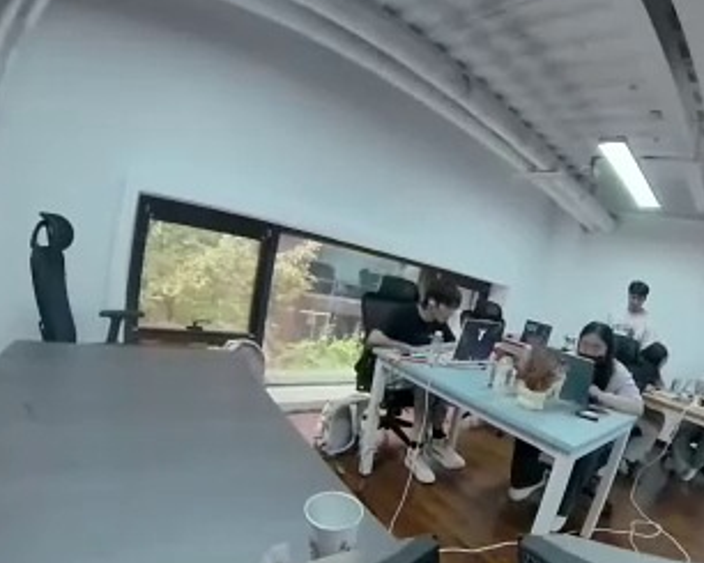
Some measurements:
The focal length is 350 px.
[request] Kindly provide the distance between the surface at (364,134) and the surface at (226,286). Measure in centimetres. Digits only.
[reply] 147
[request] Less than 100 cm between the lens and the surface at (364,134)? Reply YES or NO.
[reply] NO.
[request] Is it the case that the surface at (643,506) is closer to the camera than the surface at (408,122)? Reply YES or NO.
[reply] YES.
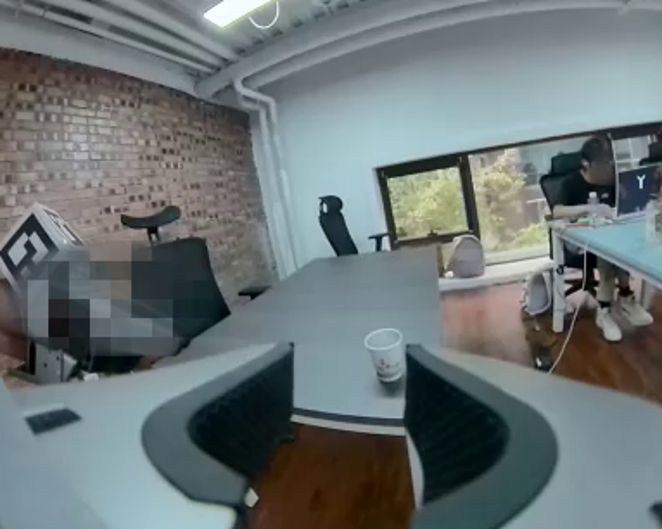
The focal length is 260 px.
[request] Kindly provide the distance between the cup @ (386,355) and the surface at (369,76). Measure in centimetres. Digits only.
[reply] 259
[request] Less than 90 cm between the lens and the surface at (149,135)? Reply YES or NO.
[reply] NO.
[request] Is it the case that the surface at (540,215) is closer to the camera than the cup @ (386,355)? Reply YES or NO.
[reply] NO.
